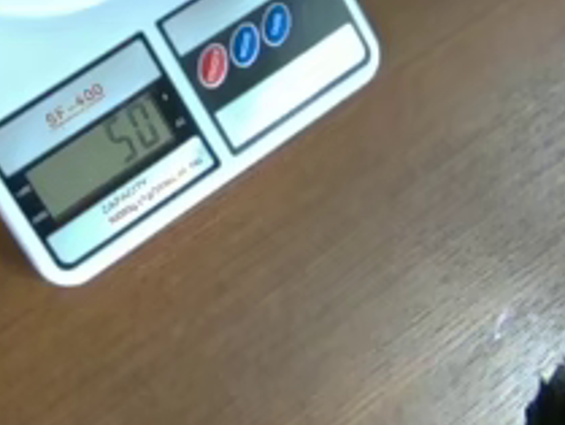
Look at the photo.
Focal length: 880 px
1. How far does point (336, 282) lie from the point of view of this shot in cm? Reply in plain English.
35.2 centimetres.
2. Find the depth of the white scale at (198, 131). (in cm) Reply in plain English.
I'd estimate 31.2 centimetres.
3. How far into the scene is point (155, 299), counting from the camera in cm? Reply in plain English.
Approximately 32.5 centimetres.
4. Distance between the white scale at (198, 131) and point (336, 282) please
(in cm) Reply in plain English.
Somewhere around 8.4 centimetres.
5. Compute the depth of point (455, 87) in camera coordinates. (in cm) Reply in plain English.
The depth is 37.1 centimetres.
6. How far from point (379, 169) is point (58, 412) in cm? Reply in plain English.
It's about 15.4 centimetres.
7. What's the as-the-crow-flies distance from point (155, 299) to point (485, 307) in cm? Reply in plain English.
13.6 centimetres
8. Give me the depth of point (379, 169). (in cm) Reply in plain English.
It's roughly 35.9 centimetres from the lens.
